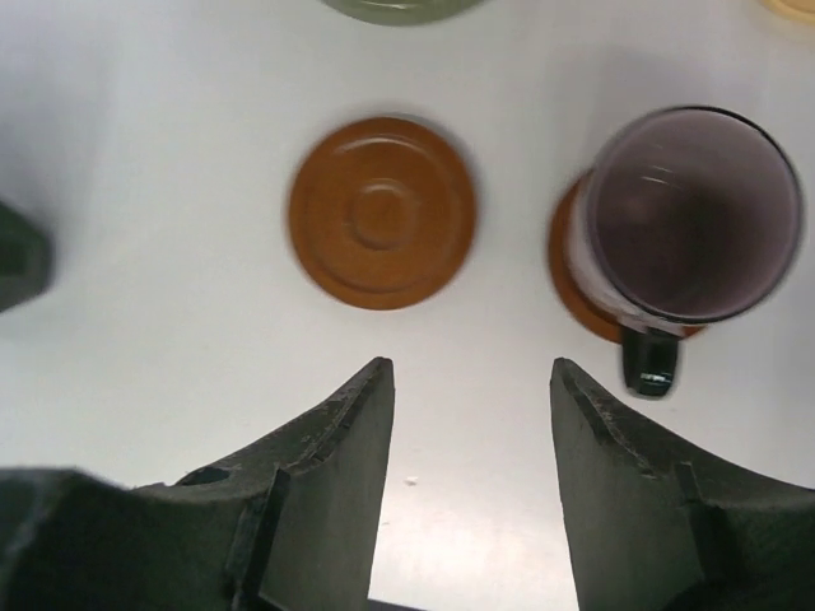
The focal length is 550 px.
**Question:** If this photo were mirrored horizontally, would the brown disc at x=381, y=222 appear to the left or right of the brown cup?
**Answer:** right

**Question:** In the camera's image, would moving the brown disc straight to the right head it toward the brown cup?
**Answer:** yes

